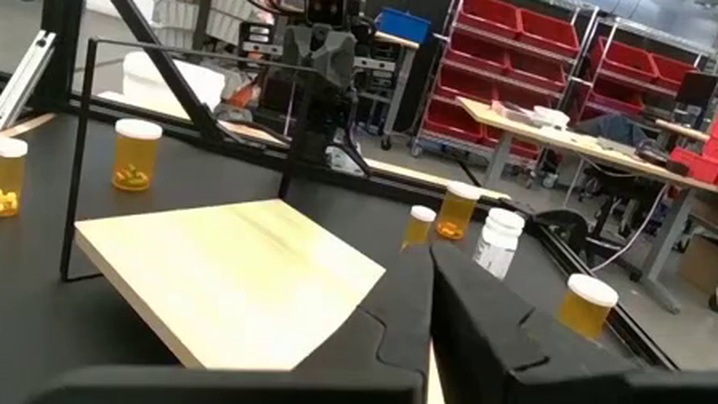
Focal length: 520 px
distance camera the spot at pixel column 185, row 234
(a) 229 mm
(b) 413 mm

b

Which is closer to where the photo was taken from, the spot at pixel column 302, row 68 or the spot at pixel column 667, row 222?
(a) the spot at pixel column 302, row 68
(b) the spot at pixel column 667, row 222

a

what is distance of the spot at pixel column 334, row 316 to the camera
(a) 37 mm
(b) 79 mm
(c) 364 mm
(d) 170 mm

c

Does the spot at pixel column 263, row 347 or the spot at pixel column 645, row 140 sit farther from the camera?
(a) the spot at pixel column 263, row 347
(b) the spot at pixel column 645, row 140

b

Between the spot at pixel column 228, row 5 and the spot at pixel column 302, row 68, what's the distance?
(a) 2531 mm
(b) 4603 mm

a

Say how far the spot at pixel column 645, row 140 is from the spot at pixel column 263, row 347.
(a) 1226 mm
(b) 3590 mm
(c) 2098 mm

b

Estimate how far the spot at pixel column 334, row 316 lies from the spot at pixel column 667, row 222 in the physical scene.
(a) 1739 mm
(b) 3384 mm

b

